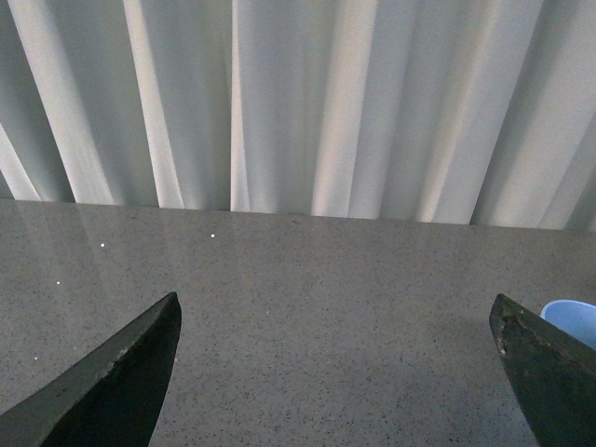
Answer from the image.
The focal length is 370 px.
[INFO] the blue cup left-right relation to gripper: Right
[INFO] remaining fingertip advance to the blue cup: 0.186 meters
